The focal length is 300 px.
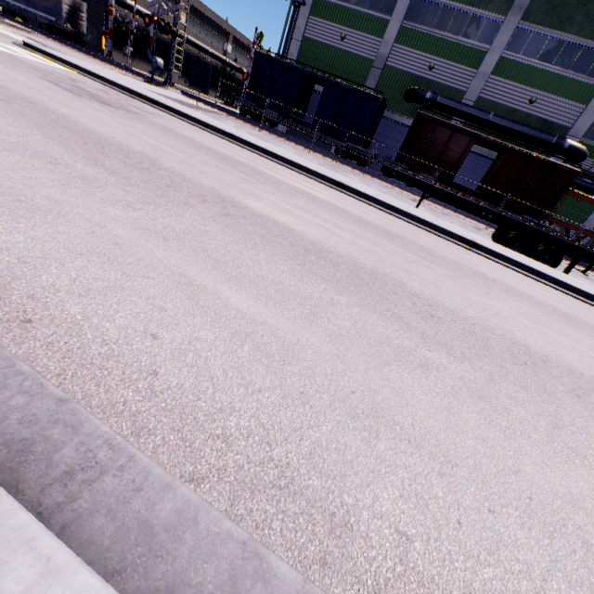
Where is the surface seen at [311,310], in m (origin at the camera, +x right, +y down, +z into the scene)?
(0.14, 0.13, 2.95)

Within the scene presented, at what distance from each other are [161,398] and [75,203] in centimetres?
265

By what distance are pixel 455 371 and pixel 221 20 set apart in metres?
63.8

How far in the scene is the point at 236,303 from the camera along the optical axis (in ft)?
8.53

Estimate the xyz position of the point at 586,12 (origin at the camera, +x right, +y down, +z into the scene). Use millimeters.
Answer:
(19484, -19171, 20016)

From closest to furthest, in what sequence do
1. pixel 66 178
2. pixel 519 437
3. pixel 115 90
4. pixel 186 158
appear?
pixel 519 437
pixel 66 178
pixel 186 158
pixel 115 90

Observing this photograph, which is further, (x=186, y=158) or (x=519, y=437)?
(x=186, y=158)

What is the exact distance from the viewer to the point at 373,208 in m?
10.3

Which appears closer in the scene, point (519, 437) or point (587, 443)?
point (519, 437)

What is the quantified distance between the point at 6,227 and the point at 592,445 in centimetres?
533

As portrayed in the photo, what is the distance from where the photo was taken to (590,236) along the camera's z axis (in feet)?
77.2

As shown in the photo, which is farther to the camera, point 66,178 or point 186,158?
point 186,158

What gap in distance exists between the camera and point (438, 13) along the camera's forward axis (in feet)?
75.2

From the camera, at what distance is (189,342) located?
2012 millimetres

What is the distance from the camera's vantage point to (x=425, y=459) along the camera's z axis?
188cm

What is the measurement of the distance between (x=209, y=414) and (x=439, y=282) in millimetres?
4929

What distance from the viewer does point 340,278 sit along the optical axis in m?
3.89

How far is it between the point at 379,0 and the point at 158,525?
34.5m

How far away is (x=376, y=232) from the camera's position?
711 cm

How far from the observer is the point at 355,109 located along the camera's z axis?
22.6 meters

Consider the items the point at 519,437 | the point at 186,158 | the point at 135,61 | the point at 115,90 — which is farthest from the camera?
the point at 135,61

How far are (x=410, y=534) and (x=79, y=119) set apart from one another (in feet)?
28.1

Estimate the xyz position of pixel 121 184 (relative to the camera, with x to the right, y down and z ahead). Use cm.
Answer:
(-237, -152, 400)
